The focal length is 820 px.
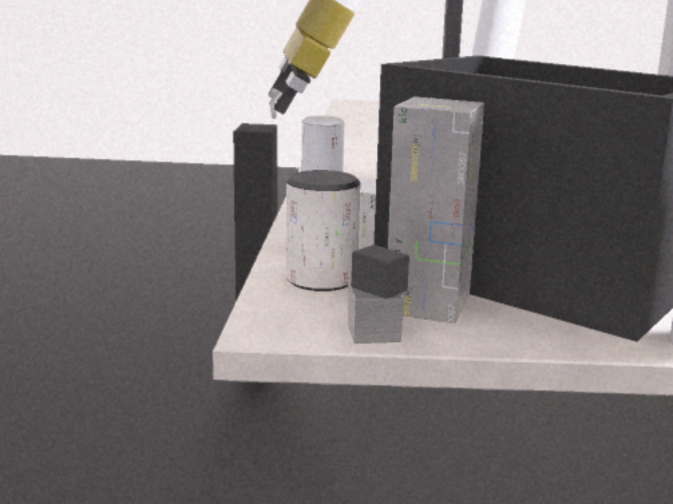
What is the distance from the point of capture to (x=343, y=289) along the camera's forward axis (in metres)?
0.833

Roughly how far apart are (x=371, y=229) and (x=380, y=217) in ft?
0.174

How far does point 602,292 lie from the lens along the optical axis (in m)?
0.730

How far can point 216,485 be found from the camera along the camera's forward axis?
2070 mm

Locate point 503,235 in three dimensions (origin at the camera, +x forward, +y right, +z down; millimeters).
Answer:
(783, 162, -16)

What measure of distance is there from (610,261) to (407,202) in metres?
0.191

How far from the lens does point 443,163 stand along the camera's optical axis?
2.334ft

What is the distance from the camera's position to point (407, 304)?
0.763 metres

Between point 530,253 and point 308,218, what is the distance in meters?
0.218

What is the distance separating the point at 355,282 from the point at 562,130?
231 millimetres

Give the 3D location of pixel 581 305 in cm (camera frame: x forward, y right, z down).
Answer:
(74.7, 22.9, 5.0)

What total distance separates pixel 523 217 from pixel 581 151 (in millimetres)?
87

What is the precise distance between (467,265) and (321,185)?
0.527 ft

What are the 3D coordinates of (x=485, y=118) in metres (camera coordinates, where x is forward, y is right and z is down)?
(0.766, 0.141, -0.127)

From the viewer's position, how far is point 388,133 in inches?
33.17

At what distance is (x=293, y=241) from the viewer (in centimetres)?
81.9

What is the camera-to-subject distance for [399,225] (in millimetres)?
743

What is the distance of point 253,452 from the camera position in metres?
2.212
